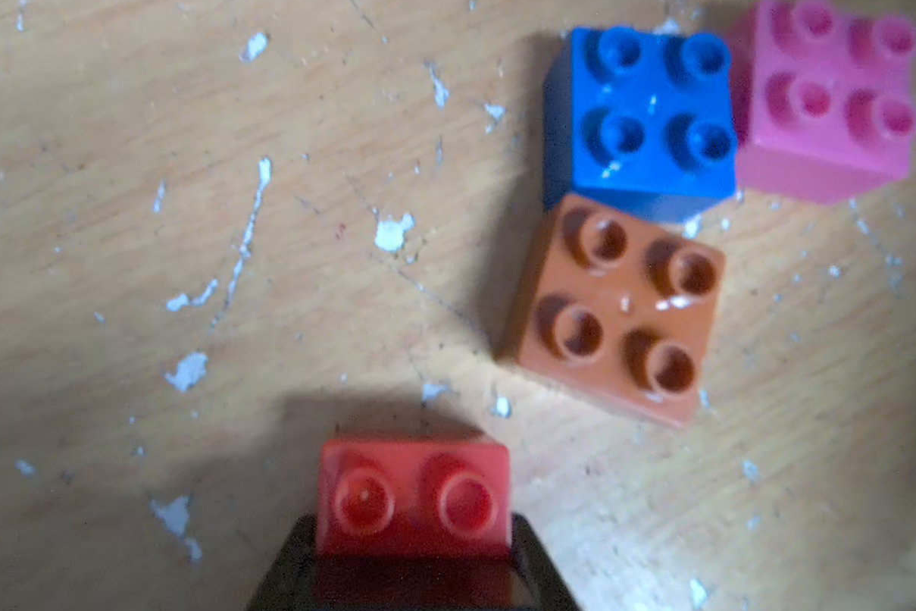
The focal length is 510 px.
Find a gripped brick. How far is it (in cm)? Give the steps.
Location: (412, 493)
Opposite edges: (318, 496), (509, 496)
Span in pixels = 509 - 318 = 191 px
Physical span: about 3.1 cm
Distance = focal length * physical span / span in pixels = 510 * 3.1 / 191 = 8.3 cm
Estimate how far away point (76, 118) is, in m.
0.11
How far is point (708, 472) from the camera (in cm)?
10.3
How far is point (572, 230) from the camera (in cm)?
9.1
